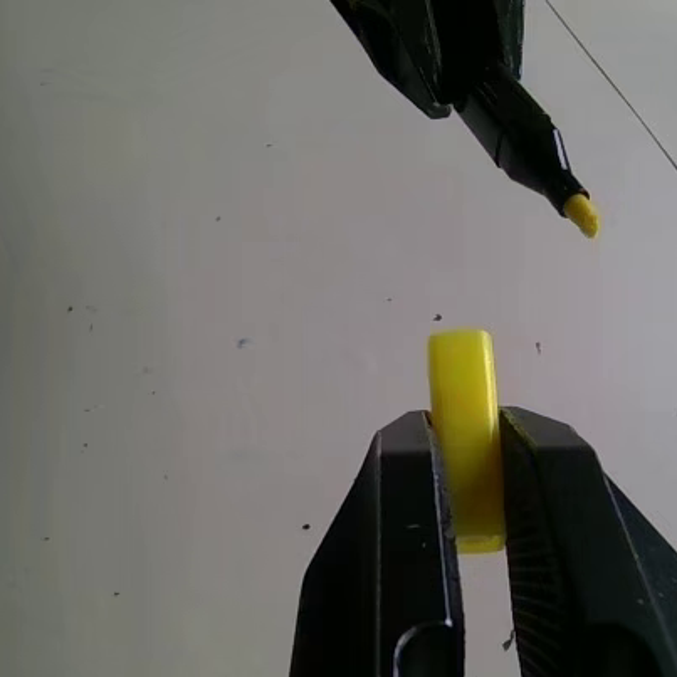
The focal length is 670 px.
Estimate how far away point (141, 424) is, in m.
0.203
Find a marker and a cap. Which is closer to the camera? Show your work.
Marker: at (528, 155), depth ~ 12.9 cm
Cap: at (464, 409), depth ~ 9.6 cm
Comparison: 9.6 < 12.9
Answer: cap
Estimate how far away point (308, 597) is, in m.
0.067
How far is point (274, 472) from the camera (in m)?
0.200
